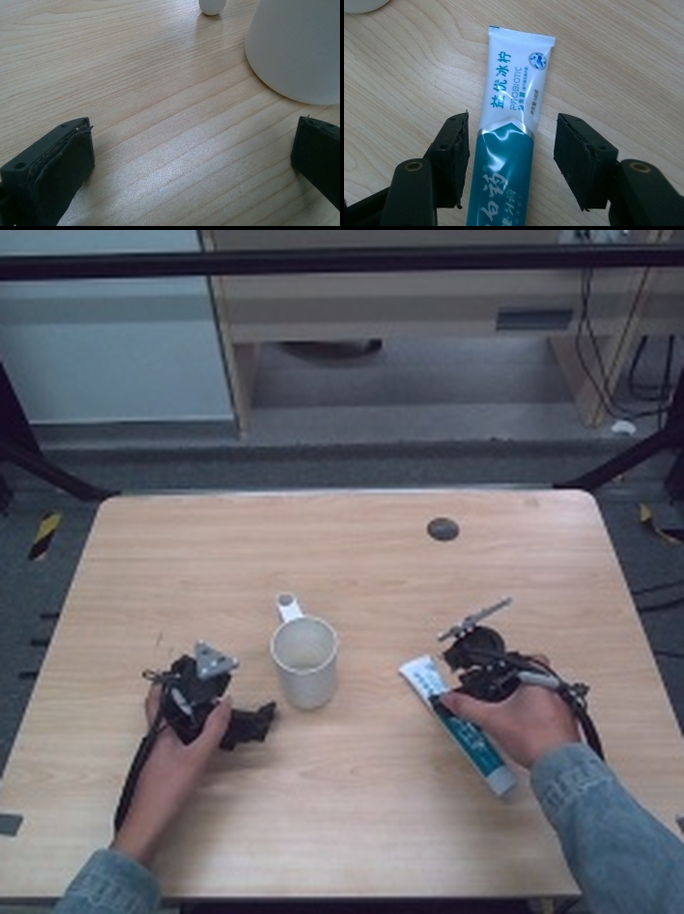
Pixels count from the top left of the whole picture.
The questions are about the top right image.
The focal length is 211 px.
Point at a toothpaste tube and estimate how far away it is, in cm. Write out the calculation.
Pixel: (509, 134)
Edge pixels: (480, 128), (533, 135)
Size in the image = √((533 - 480)² + (135 - 128)²) = 53 px
True size ≈ 3.2 cm
Distance = focal length × true size / size in the image = 211 × 3.2 / 53 = 12.7 cm
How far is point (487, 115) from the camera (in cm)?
12.6
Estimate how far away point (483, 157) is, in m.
0.12
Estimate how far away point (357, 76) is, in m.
0.15
